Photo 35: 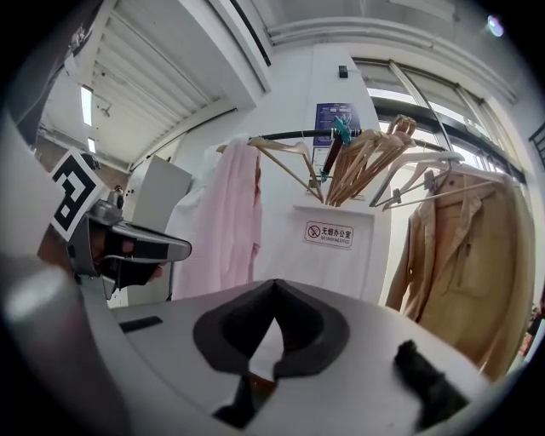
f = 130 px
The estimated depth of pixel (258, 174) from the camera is 554 mm.
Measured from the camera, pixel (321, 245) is 638 mm away.
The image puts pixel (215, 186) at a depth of 221 mm.
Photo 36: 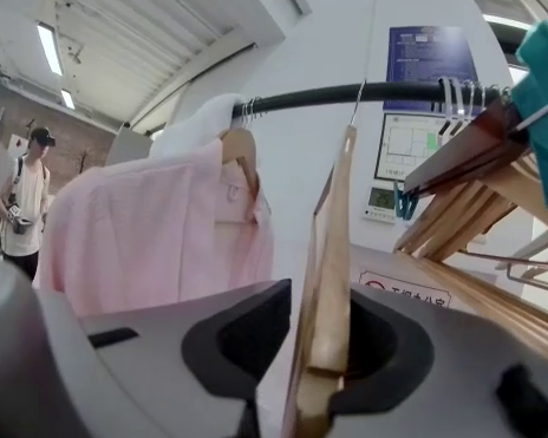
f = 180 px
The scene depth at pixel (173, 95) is 1872 mm.
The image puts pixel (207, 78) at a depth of 1318 mm.
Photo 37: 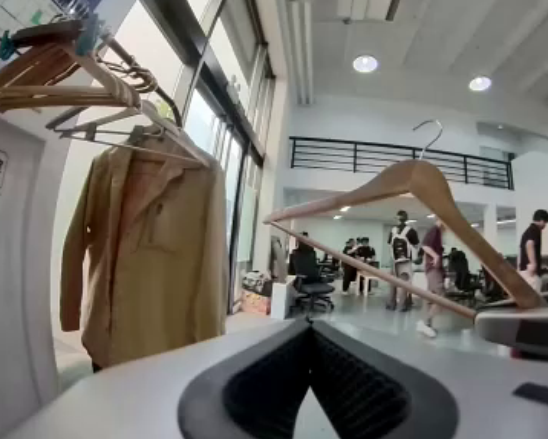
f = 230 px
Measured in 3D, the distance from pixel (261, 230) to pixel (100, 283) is 3436 mm.
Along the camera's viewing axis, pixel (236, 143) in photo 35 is 245 mm out.
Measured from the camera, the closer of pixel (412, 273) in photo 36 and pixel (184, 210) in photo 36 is pixel (184, 210) in photo 36.
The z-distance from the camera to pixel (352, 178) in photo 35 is 305 mm.
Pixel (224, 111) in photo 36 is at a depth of 303 mm.
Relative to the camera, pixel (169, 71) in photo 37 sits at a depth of 1524 mm.
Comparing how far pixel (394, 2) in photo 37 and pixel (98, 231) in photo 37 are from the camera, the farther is pixel (394, 2) in photo 37.
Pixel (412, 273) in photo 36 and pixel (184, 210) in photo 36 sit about 497 mm from each other.
